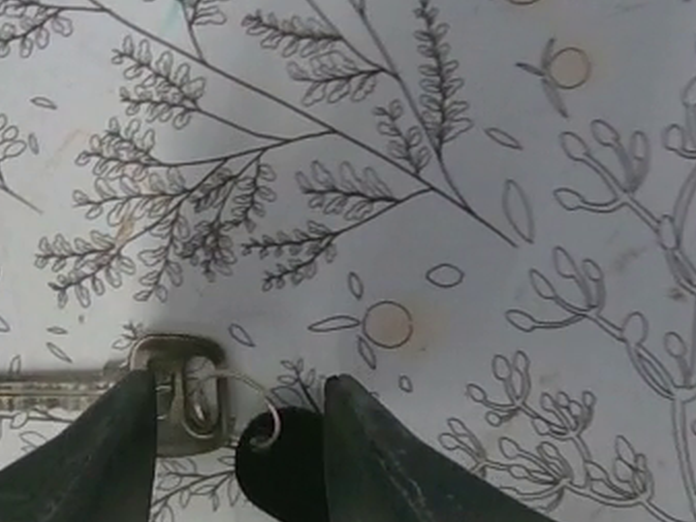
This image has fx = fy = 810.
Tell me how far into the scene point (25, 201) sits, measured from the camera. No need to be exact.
15 centimeters
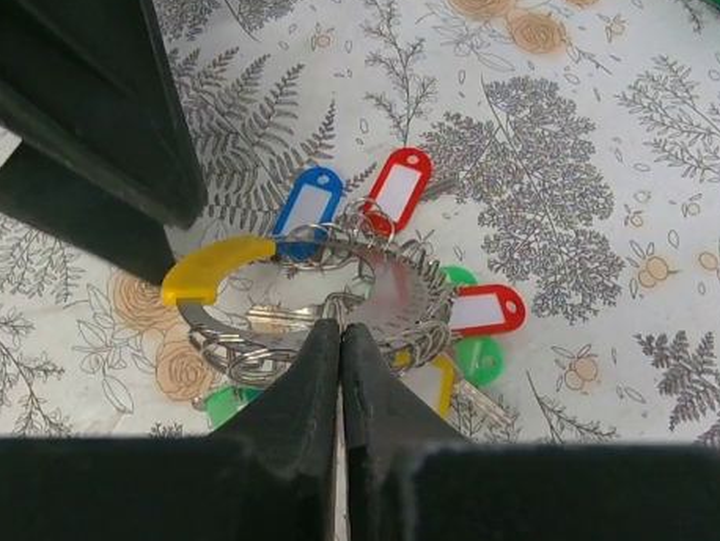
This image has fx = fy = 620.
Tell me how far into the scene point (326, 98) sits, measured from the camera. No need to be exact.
31 centimeters
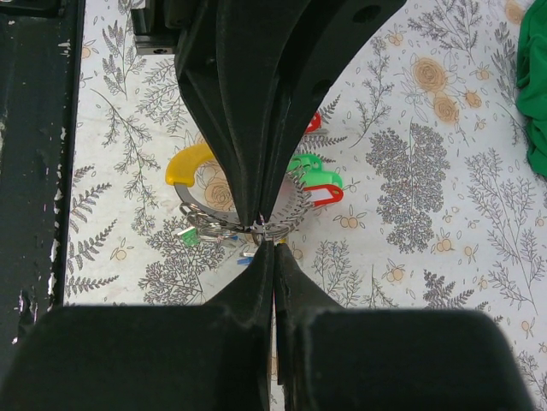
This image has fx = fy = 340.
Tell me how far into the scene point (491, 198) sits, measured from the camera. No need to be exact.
33 centimeters
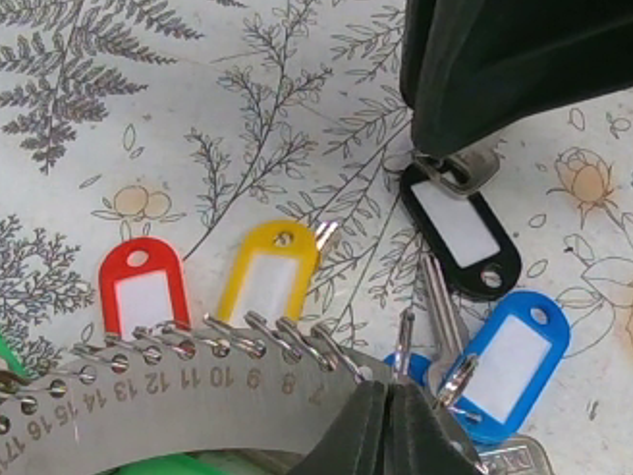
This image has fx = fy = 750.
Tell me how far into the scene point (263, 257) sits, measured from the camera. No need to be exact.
21 centimeters
